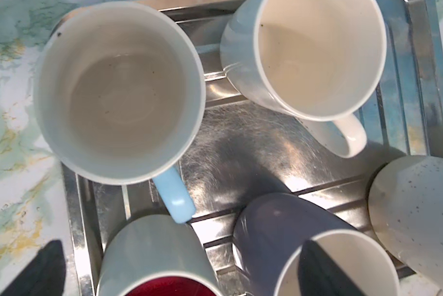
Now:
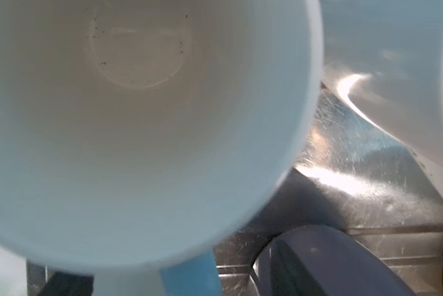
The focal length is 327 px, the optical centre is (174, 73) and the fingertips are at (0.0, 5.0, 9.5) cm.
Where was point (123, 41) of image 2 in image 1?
[118, 97]
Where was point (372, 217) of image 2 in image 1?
[307, 181]
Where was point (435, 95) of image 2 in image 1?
[262, 83]
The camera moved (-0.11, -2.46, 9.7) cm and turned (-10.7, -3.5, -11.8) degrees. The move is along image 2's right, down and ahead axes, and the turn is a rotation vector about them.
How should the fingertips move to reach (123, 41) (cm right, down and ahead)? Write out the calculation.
Same point in image 1: (118, 97)
Lens distortion: small, but non-square pixels can throw off triangulation
Depth ≈ 16.0 cm
Right of the camera = (x − centre x) × depth ÷ focal length = (123 − 174) × 16.0 ÷ 327 = -2.5 cm
Down from the camera = (y − centre y) × depth ÷ focal length = (41 − 73) × 16.0 ÷ 327 = -1.6 cm
Offset = (right, down, depth) − fingertips = (-2.5, -1.6, 16.0) − (0.0, 5.0, 9.5) = (-2.5, -6.6, 6.5) cm
Would the fingertips close on that exact spot? no
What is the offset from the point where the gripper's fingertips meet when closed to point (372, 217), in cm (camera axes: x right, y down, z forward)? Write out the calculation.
Same point in image 1: (307, 181)
Lens distortion: small
Without the rotation = (307, 181) rotated by (10.7, 3.5, 11.8) degrees = (305, 144)
Parallax in y = 144 − 217 = -73 px
Pixels from centre = 144 − 73 = 71 px
Depth = (focal length × move down − pixels from centre × move ahead) ÷ parallax = (327 × (-2.46) − 71 × 9.7) ÷ (-73) = (-804.42 − 688.7) ÷ (-73) = -1493.12 ÷ (-73) = 20.5 cm
Right of the camera ≈ 12.4 cm
Down from the camera ≈ 8.5 cm
Offset = (right, down, depth) − fingertips = (12.4, 8.5, 20.5) − (0.0, 5.0, 9.5) = (12.4, 3.5, 11.0) cm
Would the fingertips close on that exact spot? no
